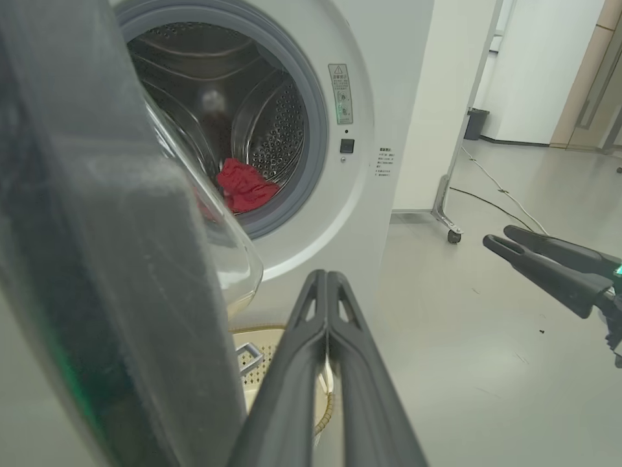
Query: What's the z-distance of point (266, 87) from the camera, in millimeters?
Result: Looks like 720 millimeters.
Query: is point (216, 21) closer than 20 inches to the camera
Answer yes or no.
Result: yes
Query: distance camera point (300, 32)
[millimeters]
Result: Approximately 397 millimeters.
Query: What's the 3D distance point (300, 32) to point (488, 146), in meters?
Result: About 3.143 meters apart.
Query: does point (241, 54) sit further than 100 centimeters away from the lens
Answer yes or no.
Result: no
